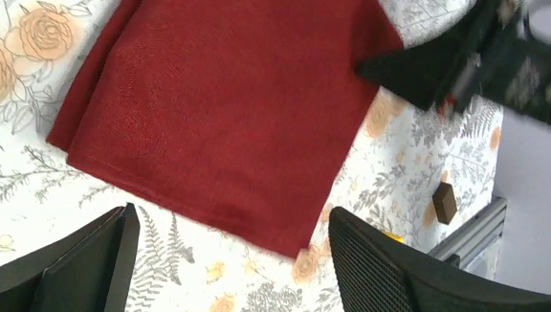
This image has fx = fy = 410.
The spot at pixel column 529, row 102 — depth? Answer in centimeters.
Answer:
Seen from the camera, the spot at pixel column 529, row 102 lies at a depth of 31.9 cm.
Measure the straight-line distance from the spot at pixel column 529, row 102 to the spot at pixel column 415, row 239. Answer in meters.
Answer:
Straight-line distance, the spot at pixel column 529, row 102 to the spot at pixel column 415, row 239: 0.304 m.
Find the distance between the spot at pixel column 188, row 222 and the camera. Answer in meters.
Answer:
From where the picture was taken, the spot at pixel column 188, row 222 is about 0.299 m away.
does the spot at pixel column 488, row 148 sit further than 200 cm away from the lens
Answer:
no
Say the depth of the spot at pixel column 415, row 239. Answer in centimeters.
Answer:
The distance between the lens and the spot at pixel column 415, row 239 is 58.2 cm.
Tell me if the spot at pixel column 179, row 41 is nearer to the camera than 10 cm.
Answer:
no
